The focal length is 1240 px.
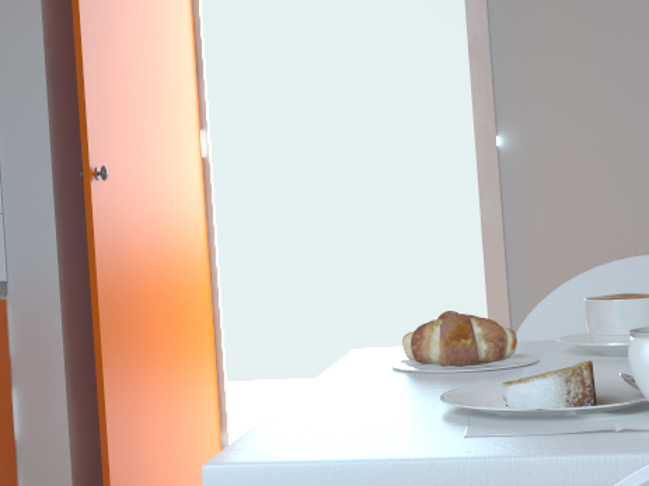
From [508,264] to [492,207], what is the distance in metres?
0.18

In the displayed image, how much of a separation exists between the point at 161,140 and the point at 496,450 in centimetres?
285

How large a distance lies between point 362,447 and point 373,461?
0.06 m

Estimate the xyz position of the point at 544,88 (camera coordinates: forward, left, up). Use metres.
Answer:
(3.88, -0.67, 0.48)

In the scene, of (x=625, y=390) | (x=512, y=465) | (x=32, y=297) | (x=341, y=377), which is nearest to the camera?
(x=512, y=465)

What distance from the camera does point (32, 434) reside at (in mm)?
3199

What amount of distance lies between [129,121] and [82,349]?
2.12ft

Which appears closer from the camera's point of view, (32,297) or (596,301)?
(596,301)

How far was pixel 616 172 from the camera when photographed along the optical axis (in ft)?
12.7

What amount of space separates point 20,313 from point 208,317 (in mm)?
870

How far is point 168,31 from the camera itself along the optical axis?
377 centimetres

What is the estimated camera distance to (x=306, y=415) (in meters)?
1.13

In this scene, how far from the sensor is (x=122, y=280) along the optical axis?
10.9 feet

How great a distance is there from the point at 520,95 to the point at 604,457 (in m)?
3.12

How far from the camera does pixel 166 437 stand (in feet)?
11.6

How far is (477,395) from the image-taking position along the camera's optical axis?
1150 millimetres

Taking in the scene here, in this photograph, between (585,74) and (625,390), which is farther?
(585,74)

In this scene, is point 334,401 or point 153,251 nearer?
point 334,401

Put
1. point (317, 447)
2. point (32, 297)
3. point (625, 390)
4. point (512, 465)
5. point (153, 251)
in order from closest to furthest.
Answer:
point (512, 465) < point (317, 447) < point (625, 390) < point (32, 297) < point (153, 251)

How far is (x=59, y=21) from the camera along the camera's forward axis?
330cm

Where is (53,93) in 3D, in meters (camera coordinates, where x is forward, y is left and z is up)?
(3.23, 0.71, 0.40)

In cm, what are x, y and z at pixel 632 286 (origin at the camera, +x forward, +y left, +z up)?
(186, -45, -6)

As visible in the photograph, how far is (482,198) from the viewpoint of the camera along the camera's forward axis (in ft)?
12.8
